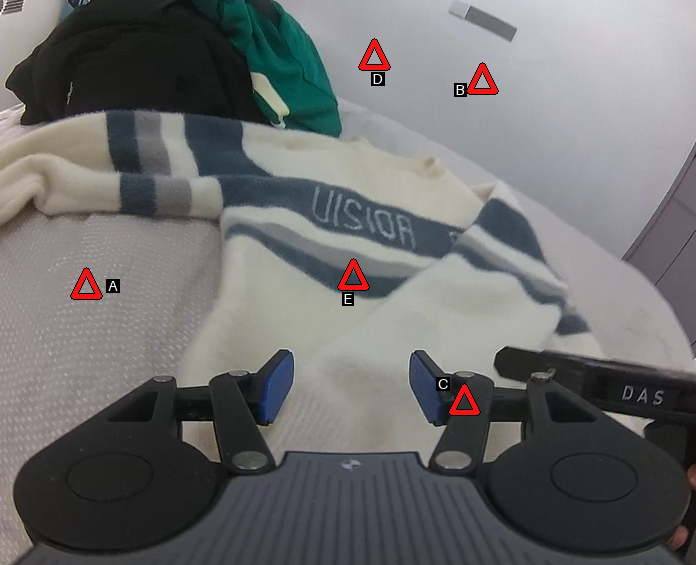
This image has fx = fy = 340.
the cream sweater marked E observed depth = 0.329m.
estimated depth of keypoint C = 0.086m.
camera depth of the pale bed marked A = 0.225m.
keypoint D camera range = 1.511m.
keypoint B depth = 1.401m.
